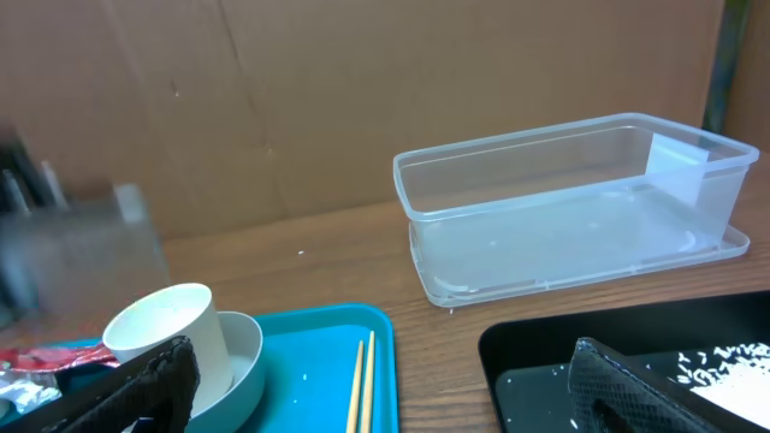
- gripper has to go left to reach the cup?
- yes
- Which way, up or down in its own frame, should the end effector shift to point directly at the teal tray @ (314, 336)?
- down
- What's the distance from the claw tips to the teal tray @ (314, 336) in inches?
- roughly 11.7in
